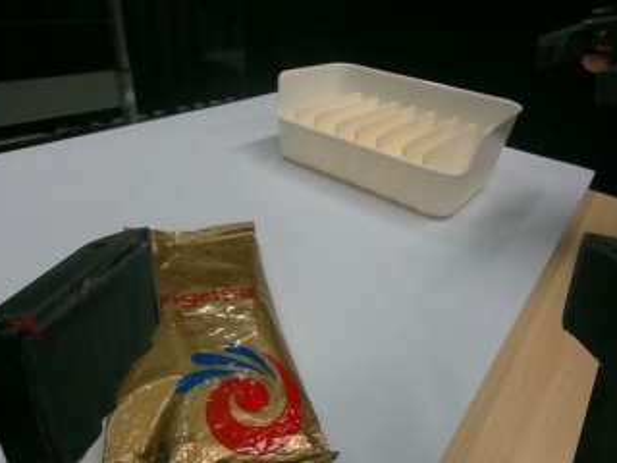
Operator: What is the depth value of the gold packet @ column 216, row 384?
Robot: Somewhere near 19 cm.
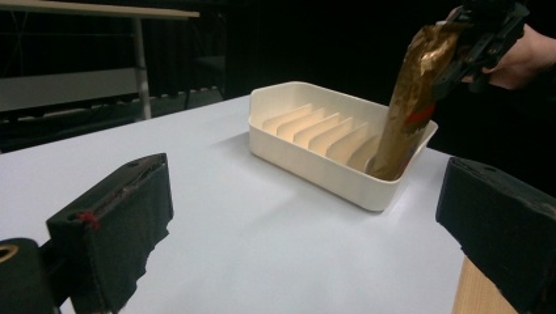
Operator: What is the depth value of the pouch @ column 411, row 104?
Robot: Somewhere near 29 cm.
